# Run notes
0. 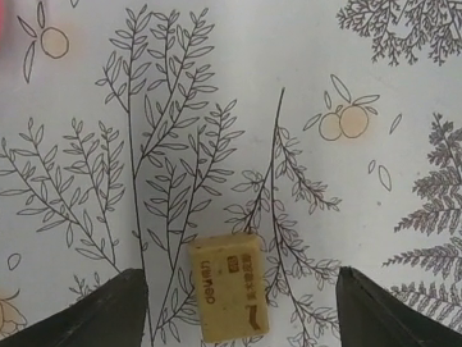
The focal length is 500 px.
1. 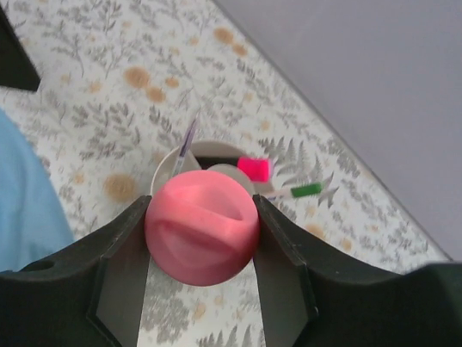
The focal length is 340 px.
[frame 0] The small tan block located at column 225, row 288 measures 21 millimetres across.
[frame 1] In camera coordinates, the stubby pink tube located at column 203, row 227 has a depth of 121 millimetres.
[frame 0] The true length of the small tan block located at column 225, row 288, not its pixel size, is 33 millimetres.
